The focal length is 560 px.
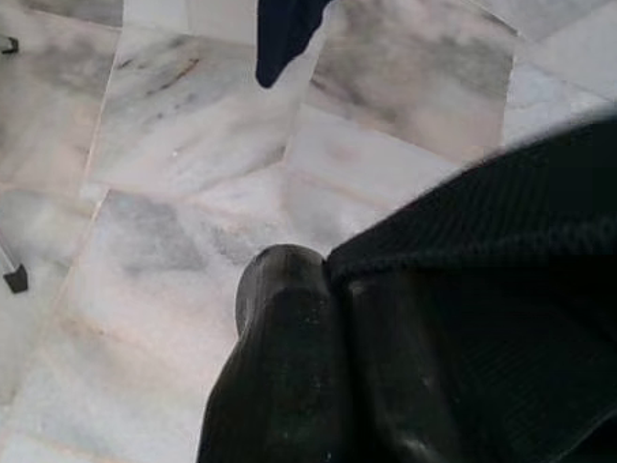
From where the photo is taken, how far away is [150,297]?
73.3 cm

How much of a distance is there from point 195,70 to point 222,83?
0.171 ft

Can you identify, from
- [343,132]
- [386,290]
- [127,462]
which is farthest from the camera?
[343,132]

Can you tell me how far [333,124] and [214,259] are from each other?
27.1 cm

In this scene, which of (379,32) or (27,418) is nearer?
(27,418)

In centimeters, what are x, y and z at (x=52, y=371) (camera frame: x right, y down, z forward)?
(-33.0, 18.0, 69.6)

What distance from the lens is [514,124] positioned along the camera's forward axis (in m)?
0.843

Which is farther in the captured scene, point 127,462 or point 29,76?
point 29,76

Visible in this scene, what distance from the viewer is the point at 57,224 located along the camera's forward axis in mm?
774

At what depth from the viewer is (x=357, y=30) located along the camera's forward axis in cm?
90.5

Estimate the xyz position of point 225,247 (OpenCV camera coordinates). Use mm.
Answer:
(-116, 23, 760)

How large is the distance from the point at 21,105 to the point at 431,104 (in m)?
0.637

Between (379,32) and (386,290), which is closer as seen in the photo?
(386,290)

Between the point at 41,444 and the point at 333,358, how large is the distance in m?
0.728

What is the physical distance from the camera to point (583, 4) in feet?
3.028

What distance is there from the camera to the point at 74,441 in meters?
0.664

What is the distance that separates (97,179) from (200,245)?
0.192m

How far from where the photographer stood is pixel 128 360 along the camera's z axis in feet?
2.303

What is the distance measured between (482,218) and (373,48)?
2.861 ft

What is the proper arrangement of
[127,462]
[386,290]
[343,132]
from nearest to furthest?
[386,290]
[127,462]
[343,132]

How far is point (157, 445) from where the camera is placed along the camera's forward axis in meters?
0.663

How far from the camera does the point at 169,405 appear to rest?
682 mm

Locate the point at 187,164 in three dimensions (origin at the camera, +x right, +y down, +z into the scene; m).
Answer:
(-0.179, -0.098, 0.806)
